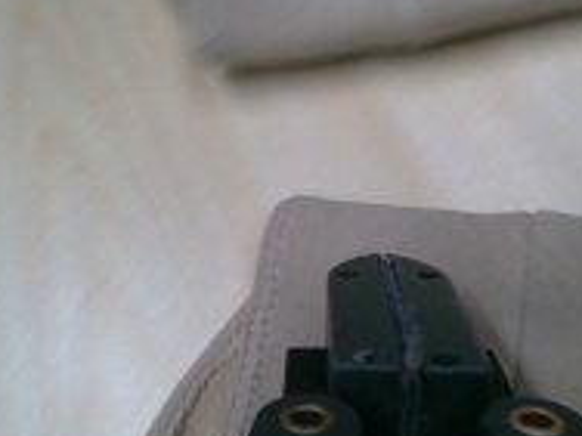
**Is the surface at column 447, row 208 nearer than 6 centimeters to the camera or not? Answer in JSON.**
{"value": false}

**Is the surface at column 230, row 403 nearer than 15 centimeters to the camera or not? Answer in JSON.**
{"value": true}

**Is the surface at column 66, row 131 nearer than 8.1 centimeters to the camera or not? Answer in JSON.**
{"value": false}

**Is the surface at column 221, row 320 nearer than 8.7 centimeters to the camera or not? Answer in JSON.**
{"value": false}

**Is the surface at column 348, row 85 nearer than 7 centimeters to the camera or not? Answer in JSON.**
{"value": false}

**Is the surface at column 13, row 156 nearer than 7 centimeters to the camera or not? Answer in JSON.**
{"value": false}

